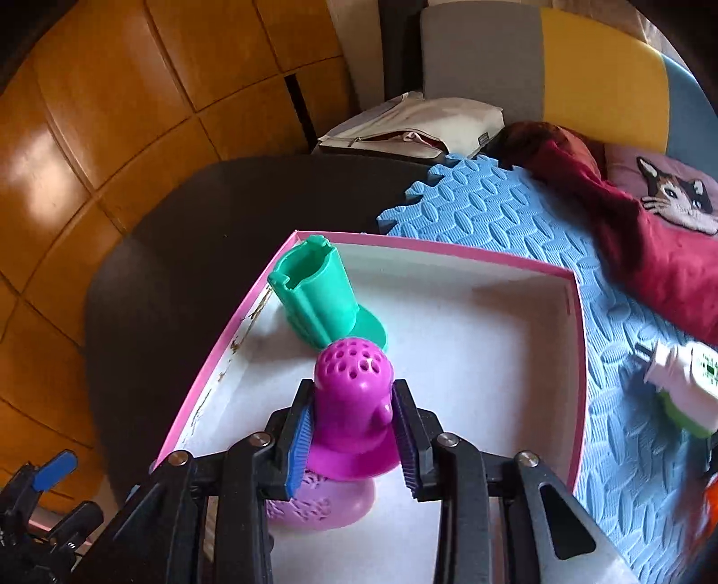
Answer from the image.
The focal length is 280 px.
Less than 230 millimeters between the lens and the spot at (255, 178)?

no

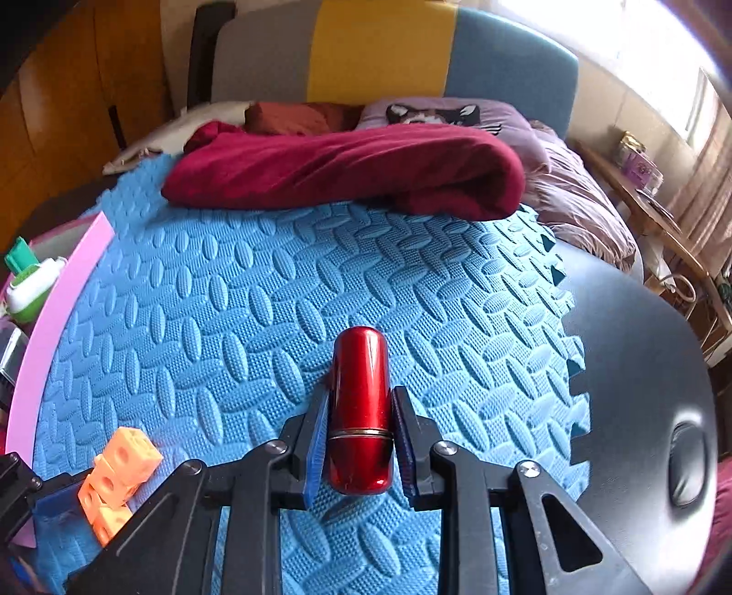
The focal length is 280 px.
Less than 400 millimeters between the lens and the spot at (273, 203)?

yes

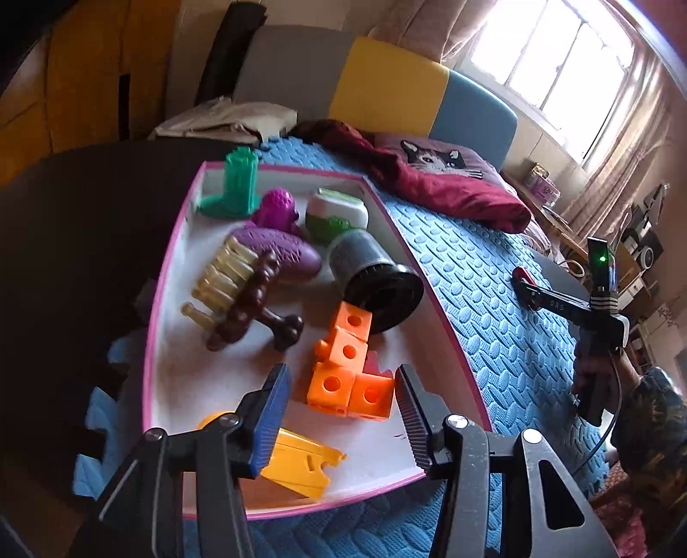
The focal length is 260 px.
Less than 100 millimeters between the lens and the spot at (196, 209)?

no

